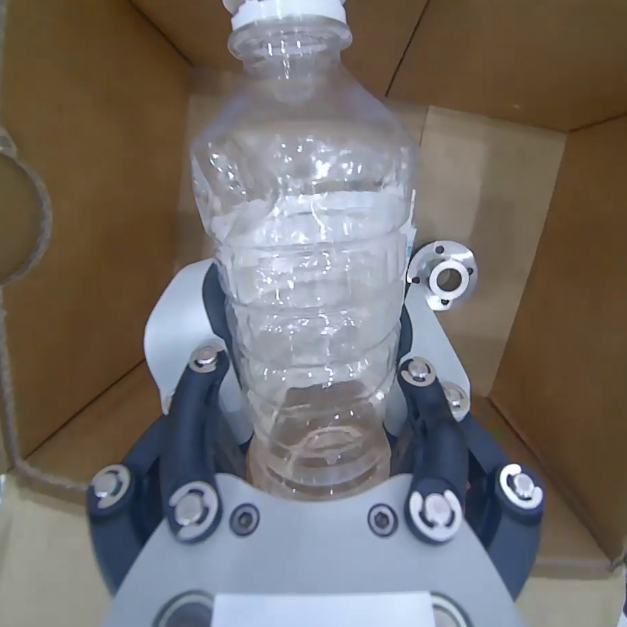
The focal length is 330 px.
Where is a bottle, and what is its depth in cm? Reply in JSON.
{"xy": [303, 167], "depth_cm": 7.7}
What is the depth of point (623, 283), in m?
0.183
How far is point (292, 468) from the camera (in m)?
0.106
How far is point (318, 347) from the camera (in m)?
0.091
